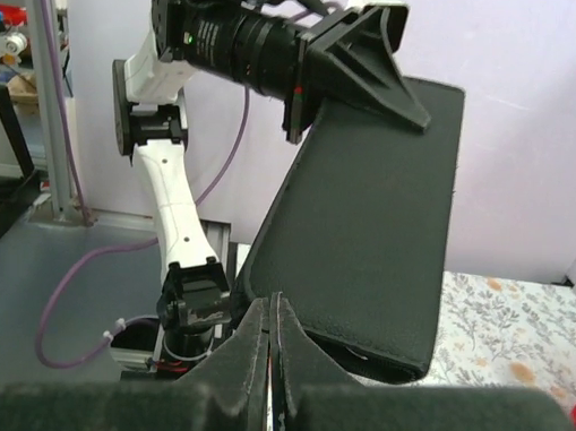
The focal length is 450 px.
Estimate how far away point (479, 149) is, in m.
0.779
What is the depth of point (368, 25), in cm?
30.9
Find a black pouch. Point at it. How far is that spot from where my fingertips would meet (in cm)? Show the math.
Where the fingertips would meet: at (271, 307), depth ~ 14.9 cm
Black pouch: at (351, 239), depth ~ 21.1 cm
Forward = object depth - fingertip depth = 21.1 - 14.9 = 6.2 cm
Right of the fingertips ~ 3.7 cm
Down from the fingertips ~ -2.4 cm
Distance = sqrt(forward**2 + right**2 + down**2) = sqrt(6.2**2 + 3.7**2 + (-2.4)**2) = 7.6 cm
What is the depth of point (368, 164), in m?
0.243
